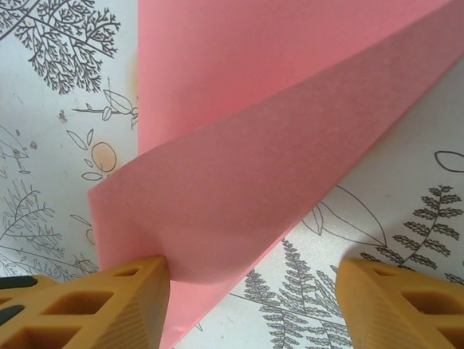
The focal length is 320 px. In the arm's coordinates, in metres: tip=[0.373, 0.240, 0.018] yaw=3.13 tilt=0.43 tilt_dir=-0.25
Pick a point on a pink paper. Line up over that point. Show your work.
Pink paper: pixel (321, 53)
Going straight down, the gripper lands at: (264, 261)
Error right in the image ~ 0.014 m
Error up in the image ~ 0.062 m
Image right, in the arm's axes = (cos(yaw), sin(yaw)) = (cos(3.13), sin(3.13)) = (-1.000, 0.012)
Image up, in the arm's axes = (-sin(yaw), cos(yaw)) = (-0.012, -1.000)
Move = error right * image right + error up * image up = 0.014 * (-1.000, 0.012) + 0.062 * (-0.012, -1.000) = (-0.015, -0.062) m
Goal = tip + move = (0.373, 0.240) + (-0.015, -0.062) = (0.358, 0.178) m
Length of the move = sqrt((-0.015)**2 + (-0.062)**2) = 0.064 m
Lined up already (within 0.02 m)? 0.064 >= 0.02, so no
